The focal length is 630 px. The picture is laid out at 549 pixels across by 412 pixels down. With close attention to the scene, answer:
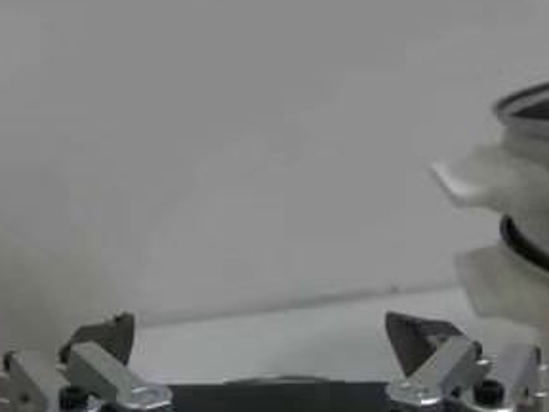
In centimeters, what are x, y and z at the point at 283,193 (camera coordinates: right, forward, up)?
(0.8, 68.0, 1.4)

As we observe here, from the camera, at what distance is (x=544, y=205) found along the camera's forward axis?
0.995ft

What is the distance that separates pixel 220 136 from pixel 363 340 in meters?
0.26

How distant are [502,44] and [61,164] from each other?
19.05 inches

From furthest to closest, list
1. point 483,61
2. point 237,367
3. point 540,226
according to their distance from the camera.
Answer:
point 483,61, point 237,367, point 540,226

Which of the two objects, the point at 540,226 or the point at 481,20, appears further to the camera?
the point at 481,20

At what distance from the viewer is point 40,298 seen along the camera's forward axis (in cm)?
73.2

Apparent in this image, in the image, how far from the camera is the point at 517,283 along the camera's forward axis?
1.087 ft

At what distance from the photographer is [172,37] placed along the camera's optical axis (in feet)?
2.15

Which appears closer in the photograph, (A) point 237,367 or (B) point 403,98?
(A) point 237,367

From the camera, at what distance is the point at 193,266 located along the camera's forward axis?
0.71 m

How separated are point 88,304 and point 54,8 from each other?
0.34 m

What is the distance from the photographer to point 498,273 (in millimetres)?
346

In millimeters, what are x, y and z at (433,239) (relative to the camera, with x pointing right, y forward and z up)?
(166, 676, -34)

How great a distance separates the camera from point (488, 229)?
669 mm

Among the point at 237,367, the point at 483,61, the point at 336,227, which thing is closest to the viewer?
the point at 237,367

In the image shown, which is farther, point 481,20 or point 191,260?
point 191,260

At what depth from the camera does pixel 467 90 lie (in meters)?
0.64

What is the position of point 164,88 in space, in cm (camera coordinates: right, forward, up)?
(-11.9, 66.6, 12.7)

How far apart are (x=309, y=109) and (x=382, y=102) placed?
2.93 inches

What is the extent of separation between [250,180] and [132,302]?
20.1 cm

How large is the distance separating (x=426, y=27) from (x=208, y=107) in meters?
0.24

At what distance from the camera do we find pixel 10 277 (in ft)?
2.39
